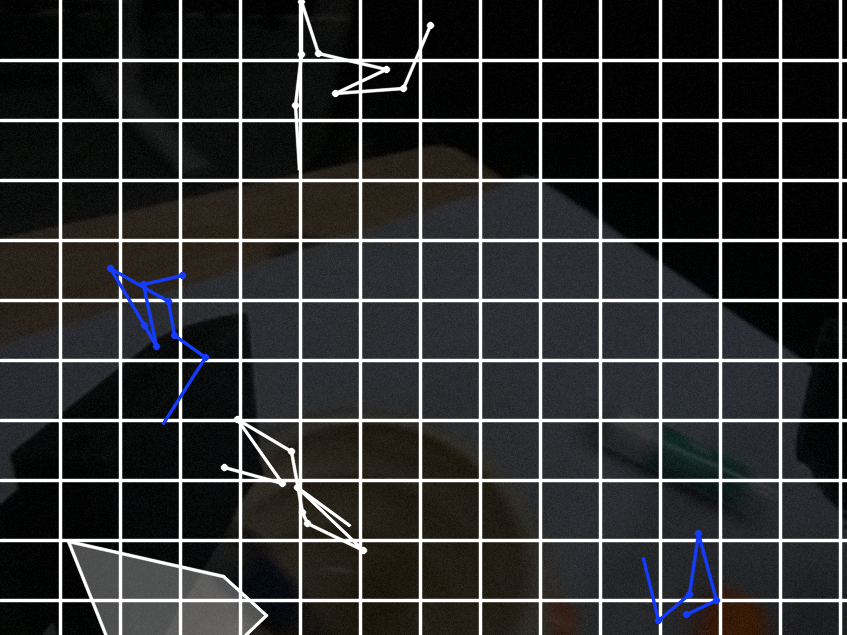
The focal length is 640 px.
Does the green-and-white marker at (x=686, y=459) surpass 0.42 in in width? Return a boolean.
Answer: True
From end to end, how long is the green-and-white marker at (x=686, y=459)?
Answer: 4 in
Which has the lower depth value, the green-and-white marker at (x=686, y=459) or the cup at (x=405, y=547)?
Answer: The cup
